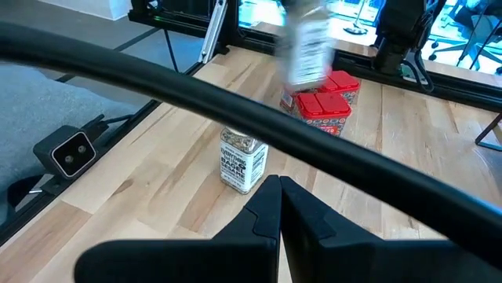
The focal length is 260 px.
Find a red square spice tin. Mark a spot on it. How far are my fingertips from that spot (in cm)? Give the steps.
Where the fingertips would meet: at (278, 186), depth ≈ 10.9 cm
Red square spice tin: at (321, 108), depth ≈ 31.9 cm
Forward = object depth - fingertip depth = 31.9 - 10.9 = 21.0 cm
Right of the fingertips ≈ 7.5 cm
Down from the fingertips ≈ -6.1 cm
Total distance = √(forward² + right² + down²) = √(21.0² + 7.5² + (-6.1)²) = 23.1 cm
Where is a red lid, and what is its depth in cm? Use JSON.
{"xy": [343, 79], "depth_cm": 37.5}
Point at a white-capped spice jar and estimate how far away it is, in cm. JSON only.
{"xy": [243, 150], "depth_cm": 26.4}
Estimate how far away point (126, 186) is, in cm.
31.2
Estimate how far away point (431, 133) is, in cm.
43.6
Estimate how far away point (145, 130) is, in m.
0.385
